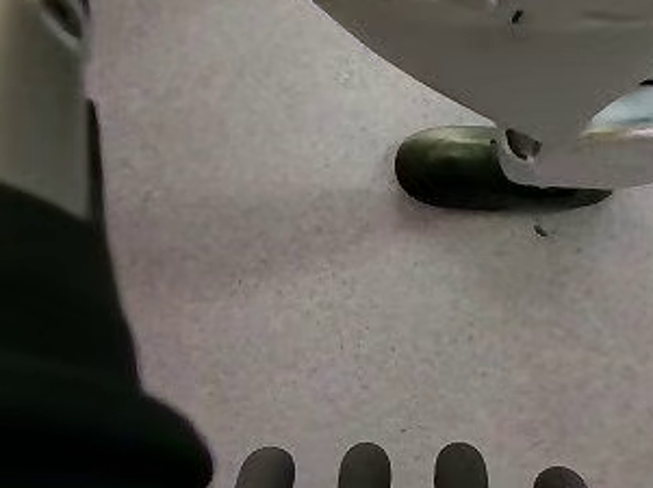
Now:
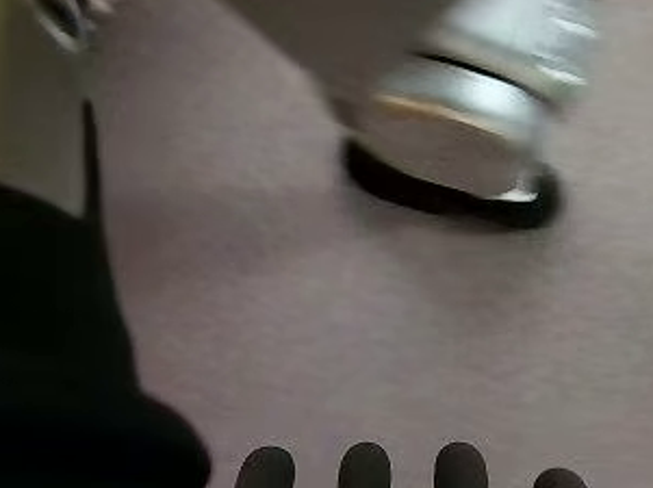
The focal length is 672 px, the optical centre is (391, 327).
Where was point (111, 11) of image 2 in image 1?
out of view
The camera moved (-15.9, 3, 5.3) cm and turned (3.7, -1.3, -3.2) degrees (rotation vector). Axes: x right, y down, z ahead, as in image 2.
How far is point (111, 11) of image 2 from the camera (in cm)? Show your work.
Match in image 1: out of view, so can't triangulate
Depth ~ 60.3 cm
